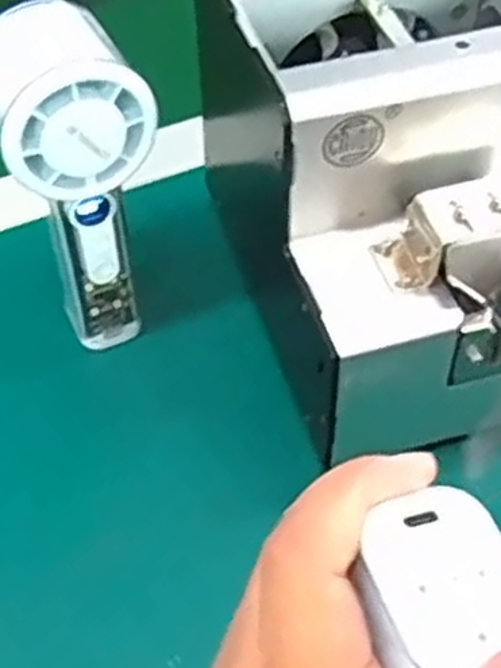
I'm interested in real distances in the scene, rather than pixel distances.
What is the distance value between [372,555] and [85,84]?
20.3cm

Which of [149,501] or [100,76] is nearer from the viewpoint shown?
[100,76]

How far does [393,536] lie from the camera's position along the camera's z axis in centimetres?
20.2

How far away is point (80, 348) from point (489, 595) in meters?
0.280

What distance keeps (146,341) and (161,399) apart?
1.14 inches

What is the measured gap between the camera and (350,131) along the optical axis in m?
0.329

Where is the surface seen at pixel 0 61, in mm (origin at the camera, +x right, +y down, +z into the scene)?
(-97, -105, 355)

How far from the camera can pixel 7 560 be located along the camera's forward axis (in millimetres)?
400

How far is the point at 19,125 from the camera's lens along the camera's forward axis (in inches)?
12.83

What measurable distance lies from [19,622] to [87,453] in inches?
3.01

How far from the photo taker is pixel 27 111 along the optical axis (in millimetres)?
324

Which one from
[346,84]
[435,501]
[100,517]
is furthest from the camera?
[100,517]

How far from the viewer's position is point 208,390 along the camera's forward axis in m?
0.441

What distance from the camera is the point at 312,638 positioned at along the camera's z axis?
19.0cm

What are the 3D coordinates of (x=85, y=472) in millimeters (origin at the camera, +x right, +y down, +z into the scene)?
(-74, 61, 421)

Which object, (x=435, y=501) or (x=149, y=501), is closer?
(x=435, y=501)

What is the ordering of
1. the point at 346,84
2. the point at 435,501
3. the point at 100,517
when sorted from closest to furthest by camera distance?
the point at 435,501 → the point at 346,84 → the point at 100,517

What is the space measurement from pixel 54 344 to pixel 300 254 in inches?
5.72

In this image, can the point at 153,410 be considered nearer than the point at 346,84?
No

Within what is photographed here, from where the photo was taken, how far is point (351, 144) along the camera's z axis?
0.332 meters

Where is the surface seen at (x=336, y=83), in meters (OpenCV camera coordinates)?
(0.029, -0.085, 0.318)

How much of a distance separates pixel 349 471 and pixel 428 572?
0.085 feet

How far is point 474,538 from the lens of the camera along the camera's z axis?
0.204m
